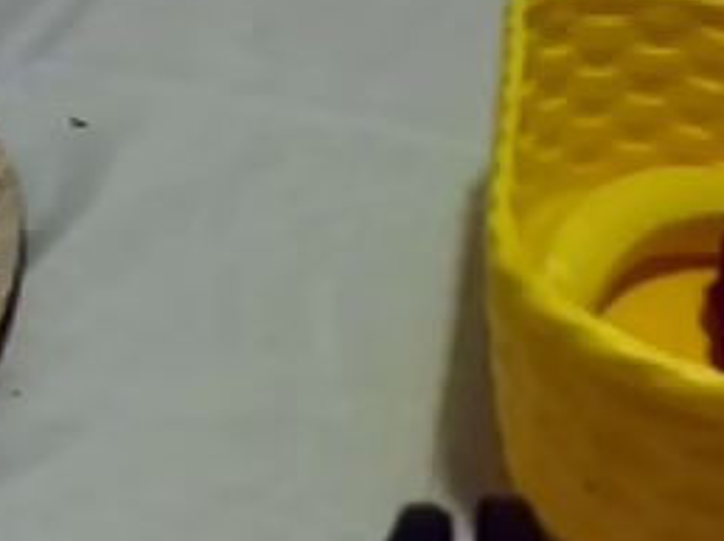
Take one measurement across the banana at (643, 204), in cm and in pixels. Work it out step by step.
Actual span ≈ 3.2 cm
Edge pixels: (629, 175), (666, 253)
Apparent span = √((666 - 629)² + (253 - 175)²) = 86 px
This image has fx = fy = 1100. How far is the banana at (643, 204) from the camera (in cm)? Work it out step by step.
Distance = focal length × actual span / apparent span = 1100 × 3.2 / 86 = 40.9 cm
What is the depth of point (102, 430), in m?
0.32
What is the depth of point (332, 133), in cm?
45.5
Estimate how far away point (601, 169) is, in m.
0.43
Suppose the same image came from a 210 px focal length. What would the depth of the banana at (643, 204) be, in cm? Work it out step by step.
Distance = focal length × actual span / apparent span = 210 × 3.2 / 86 = 7.8 cm
